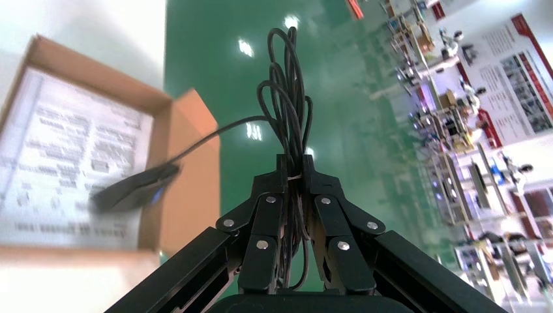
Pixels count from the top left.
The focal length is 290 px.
Question: What's the range from the camera to the box at (x=189, y=182)?
Answer: 17.4 in

Question: How far would I have to move to get from the mouse at (x=134, y=186) to the box at (x=189, y=182) in a straight line?
Answer: 3.2 in

Question: How distant is the spot at pixel (x=364, y=240) from the spot at pixel (x=65, y=191)?
Answer: 14.6 in

Question: Does the mouse at (x=134, y=186) appear closer to the camera than the spot at pixel (x=43, y=192) in this picture? Reply YES or NO.
Answer: NO

Question: Which one is less deep in the scene, the spot at pixel (x=315, y=205) or the spot at pixel (x=6, y=203)?
Answer: the spot at pixel (x=315, y=205)

Question: Guess how far the spot at pixel (x=295, y=179) is from the lens.
Answer: 5.9 in

Question: how far is it the spot at pixel (x=6, y=203) to the spot at pixel (x=315, y=205)
Answer: 14.0 in

